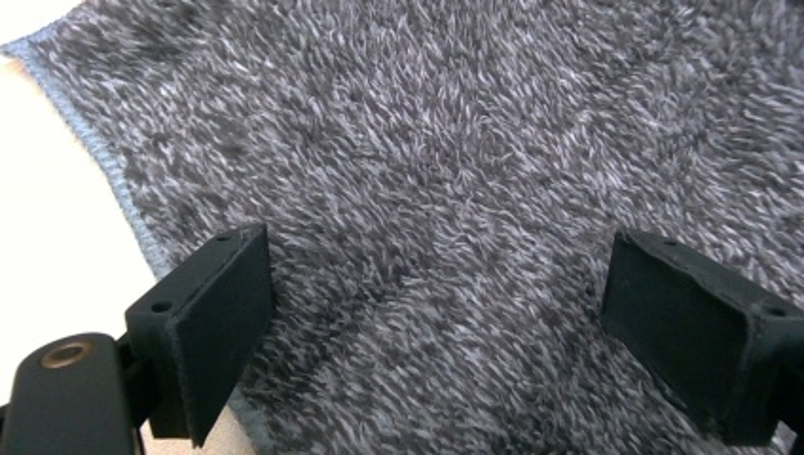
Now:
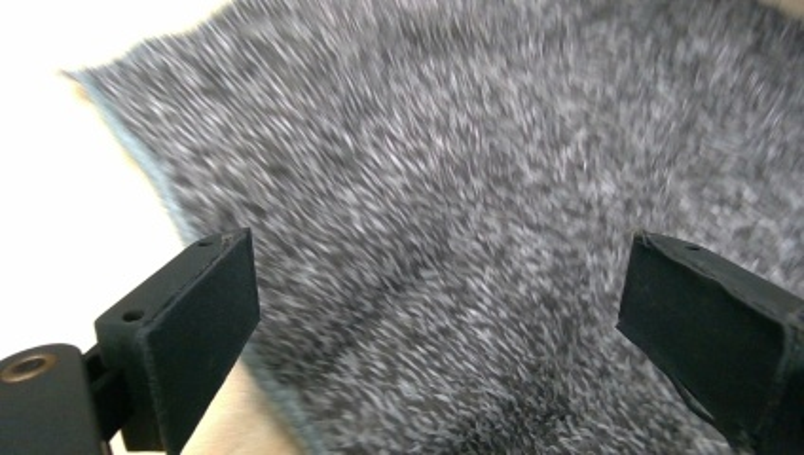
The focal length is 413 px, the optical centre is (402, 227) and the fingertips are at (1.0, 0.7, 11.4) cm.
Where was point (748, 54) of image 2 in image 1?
out of view
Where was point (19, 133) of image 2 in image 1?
out of view
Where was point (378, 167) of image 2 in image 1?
[352, 147]
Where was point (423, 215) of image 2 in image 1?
[404, 213]
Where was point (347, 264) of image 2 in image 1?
[324, 265]
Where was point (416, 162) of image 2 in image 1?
[398, 141]
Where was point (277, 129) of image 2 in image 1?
[230, 100]
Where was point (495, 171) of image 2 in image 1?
[487, 158]
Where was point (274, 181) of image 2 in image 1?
[230, 163]
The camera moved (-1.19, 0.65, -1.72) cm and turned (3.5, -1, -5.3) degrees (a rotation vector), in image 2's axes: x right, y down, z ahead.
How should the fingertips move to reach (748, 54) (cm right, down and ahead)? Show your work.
Same point in image 1: out of view, so can't triangulate
Depth by eye ≈ 17.1 cm
Right of the camera ≈ 14.5 cm
Down from the camera ≈ -7.3 cm
From the fingertips = (right, down, depth) − fingertips = (14.5, -7.3, 17.1) − (1.0, 0.7, 11.4) = (13.5, -8.0, 5.7) cm
Between the fingers? no
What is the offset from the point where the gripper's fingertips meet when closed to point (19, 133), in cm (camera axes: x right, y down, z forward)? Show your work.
Same point in image 1: out of view, so can't triangulate
Depth by eye ≈ 13.7 cm
Right of the camera = (x − centre x) × depth ÷ focal length = (19 − 402) × 13.7 ÷ 413 = -12.7 cm
Down from the camera = (y − centre y) × depth ÷ focal length = (133 − 227) × 13.7 ÷ 413 = -3.1 cm
From the fingertips = (right, down, depth) − fingertips = (-12.7, -3.1, 13.7) − (1.0, 0.7, 11.4) = (-13.7, -3.8, 2.3) cm
Between the fingers? no
